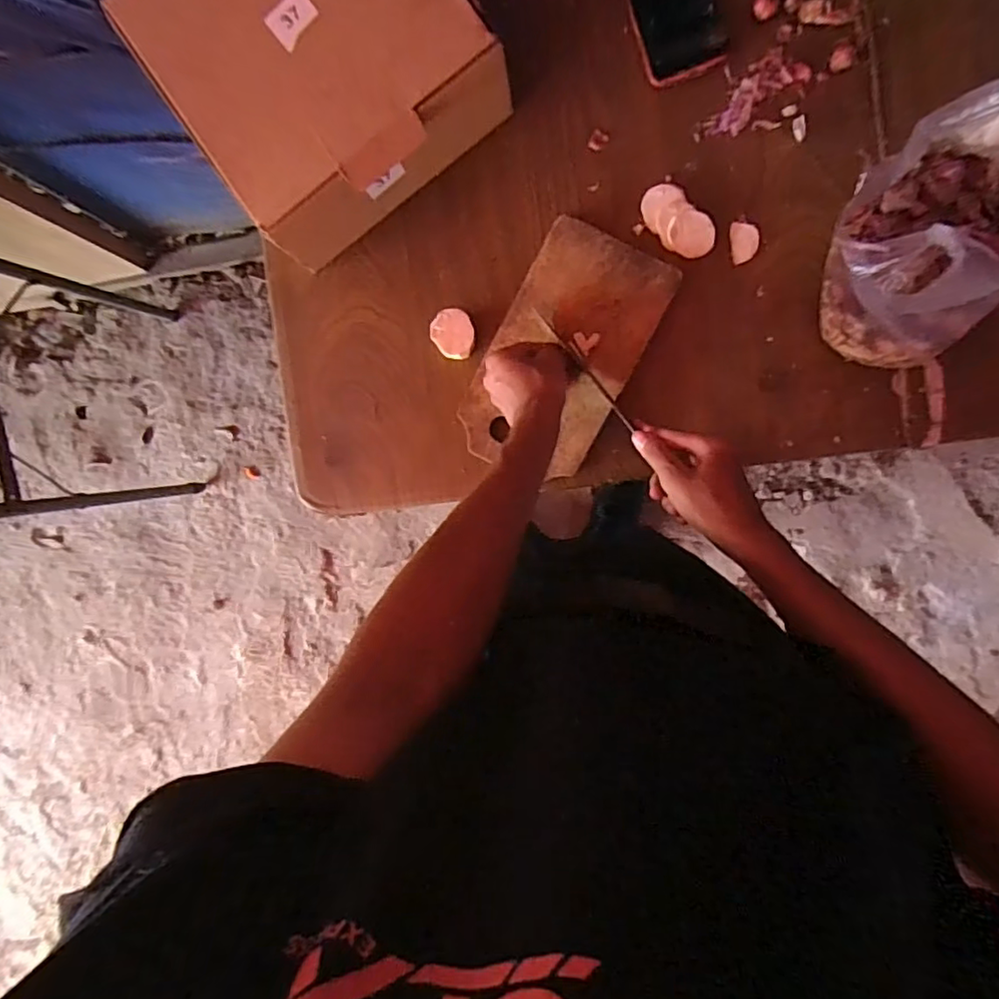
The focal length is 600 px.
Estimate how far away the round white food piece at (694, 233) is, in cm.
58.8
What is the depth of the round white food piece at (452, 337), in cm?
60.8
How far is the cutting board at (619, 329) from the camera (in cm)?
59.9
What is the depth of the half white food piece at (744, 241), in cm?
58.7
